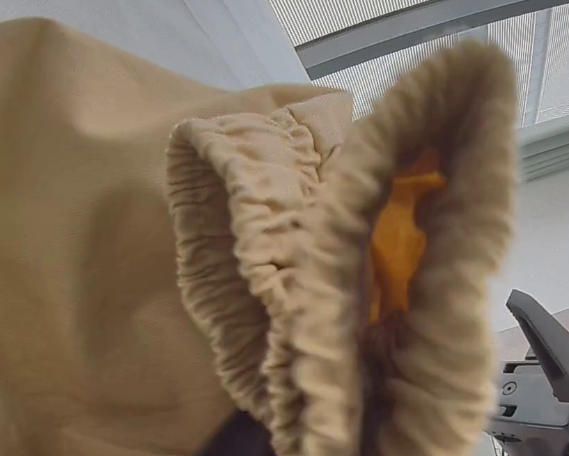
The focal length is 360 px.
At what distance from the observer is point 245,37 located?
2.028ft

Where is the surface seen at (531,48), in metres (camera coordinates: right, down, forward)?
(1.071, -0.774, 1.236)

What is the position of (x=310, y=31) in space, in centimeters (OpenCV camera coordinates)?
(8.9, -75.4, 126.9)

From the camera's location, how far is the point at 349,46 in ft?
4.08

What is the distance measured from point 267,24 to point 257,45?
21.4 cm

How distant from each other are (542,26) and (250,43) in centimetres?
134.5

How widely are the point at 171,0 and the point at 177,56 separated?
0.267 ft

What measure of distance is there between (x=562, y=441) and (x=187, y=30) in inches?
19.93

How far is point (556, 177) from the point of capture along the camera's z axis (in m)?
1.77

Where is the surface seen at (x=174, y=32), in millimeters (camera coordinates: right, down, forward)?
(-123, -208, 352)

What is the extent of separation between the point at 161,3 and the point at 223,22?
200 millimetres

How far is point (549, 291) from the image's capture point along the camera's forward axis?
1593mm

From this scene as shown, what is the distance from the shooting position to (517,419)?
17.7 cm

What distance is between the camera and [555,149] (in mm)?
1605

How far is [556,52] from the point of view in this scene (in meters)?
1.25

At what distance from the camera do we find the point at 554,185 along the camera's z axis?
1.76m

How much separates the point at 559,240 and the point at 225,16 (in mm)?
2003

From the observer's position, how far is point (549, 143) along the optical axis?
156.3 centimetres
